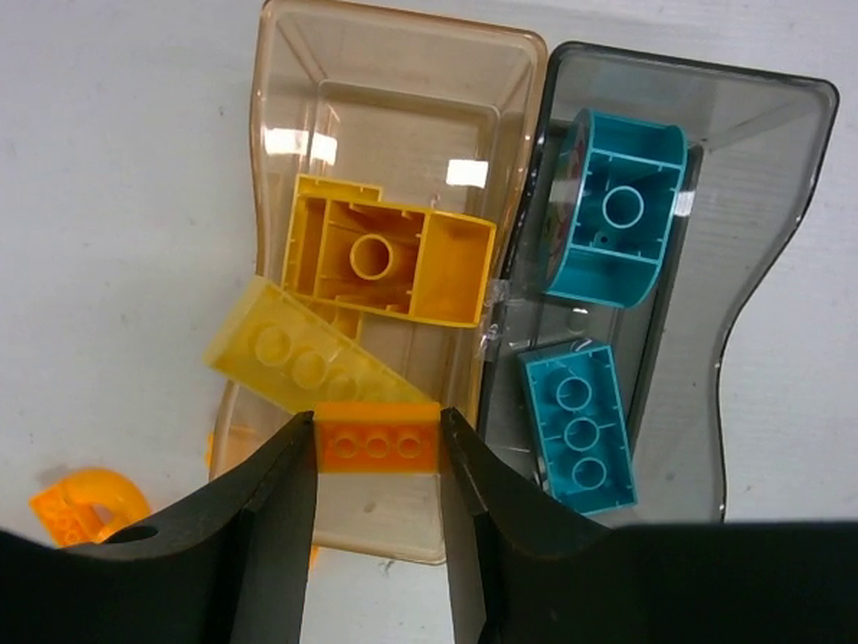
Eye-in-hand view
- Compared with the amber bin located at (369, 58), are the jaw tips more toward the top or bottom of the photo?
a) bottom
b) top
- a
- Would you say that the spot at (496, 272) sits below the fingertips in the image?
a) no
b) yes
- a
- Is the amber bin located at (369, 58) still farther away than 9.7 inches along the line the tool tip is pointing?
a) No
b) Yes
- a
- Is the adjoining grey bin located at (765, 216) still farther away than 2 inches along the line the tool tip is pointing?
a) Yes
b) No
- a
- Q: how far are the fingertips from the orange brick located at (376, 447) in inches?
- 0.3 inches
